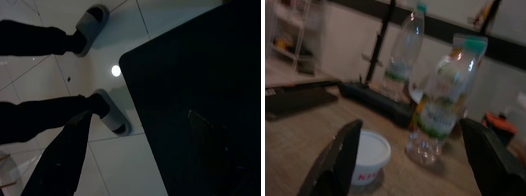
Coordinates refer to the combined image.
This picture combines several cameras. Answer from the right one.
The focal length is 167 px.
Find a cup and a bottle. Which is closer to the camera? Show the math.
Cup: at (368, 157), depth ~ 20.4 cm
Bottle: at (444, 110), depth ~ 26.1 cm
Compare the depths: 20.4 < 26.1
Closer to the camera: cup
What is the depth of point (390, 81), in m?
0.491
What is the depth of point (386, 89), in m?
0.503
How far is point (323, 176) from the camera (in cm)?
6.1
